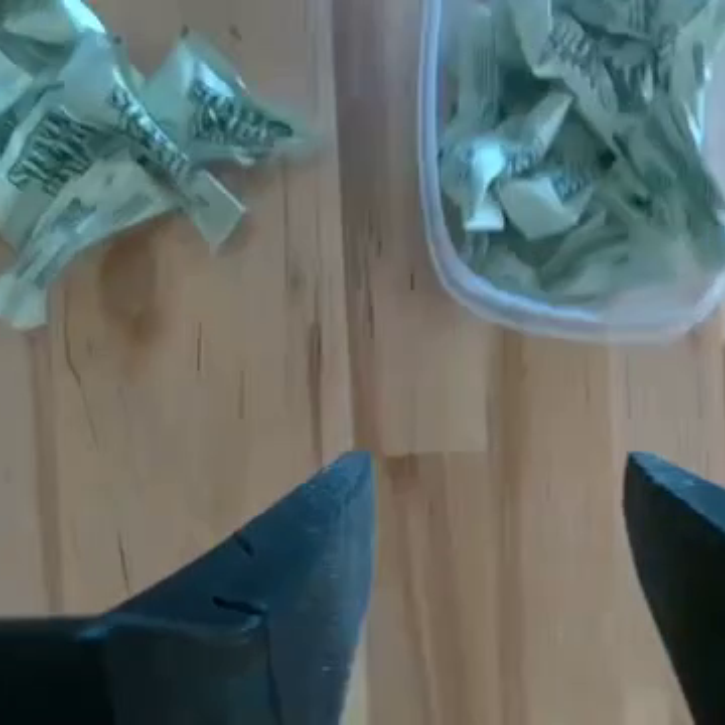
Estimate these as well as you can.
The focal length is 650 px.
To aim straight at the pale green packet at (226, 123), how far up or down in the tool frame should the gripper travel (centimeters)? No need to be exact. To line the gripper up with the pale green packet at (226, 123) in its own frame, it must move 6 cm up.
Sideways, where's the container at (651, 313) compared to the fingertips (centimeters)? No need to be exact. Lining my fingers up with the container takes a sideways move of 5 cm right.
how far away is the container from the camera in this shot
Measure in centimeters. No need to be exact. Judging by eye, the container is 18 cm from the camera.
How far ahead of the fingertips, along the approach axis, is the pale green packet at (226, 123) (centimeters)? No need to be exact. For the fingertips to be even with the pale green packet at (226, 123), the arm must advance 11 cm.
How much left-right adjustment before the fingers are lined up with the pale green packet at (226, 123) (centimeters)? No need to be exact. For the fingers to line up with the pale green packet at (226, 123), the hand should shift 7 cm left.
